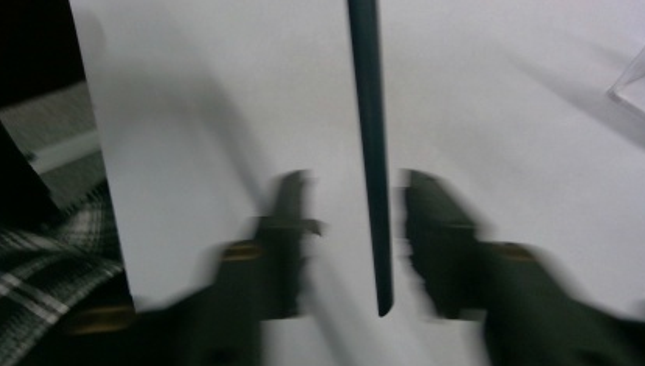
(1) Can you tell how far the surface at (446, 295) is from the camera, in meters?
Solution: 0.076 m
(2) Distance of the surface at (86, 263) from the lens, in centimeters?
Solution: 19.3 cm
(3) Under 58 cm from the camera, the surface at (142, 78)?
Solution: yep
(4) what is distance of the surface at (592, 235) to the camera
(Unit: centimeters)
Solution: 17.0 cm
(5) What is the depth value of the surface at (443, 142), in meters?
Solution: 0.210 m
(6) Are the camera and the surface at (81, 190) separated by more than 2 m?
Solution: nope
